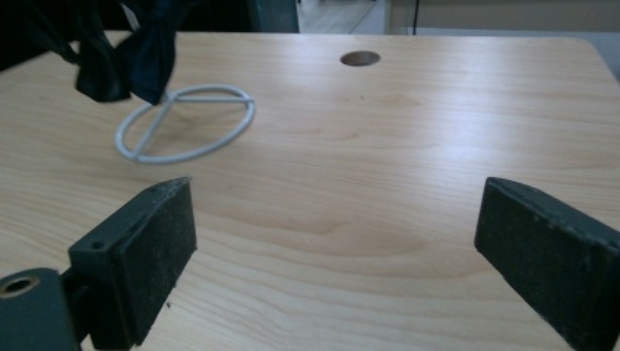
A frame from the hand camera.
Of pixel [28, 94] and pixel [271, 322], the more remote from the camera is pixel [28, 94].
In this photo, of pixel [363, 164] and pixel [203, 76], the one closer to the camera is pixel [363, 164].
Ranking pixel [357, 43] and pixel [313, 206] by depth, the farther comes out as pixel [357, 43].
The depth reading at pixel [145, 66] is 20.8 centimetres.
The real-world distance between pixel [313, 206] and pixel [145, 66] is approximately 14.5 centimetres.
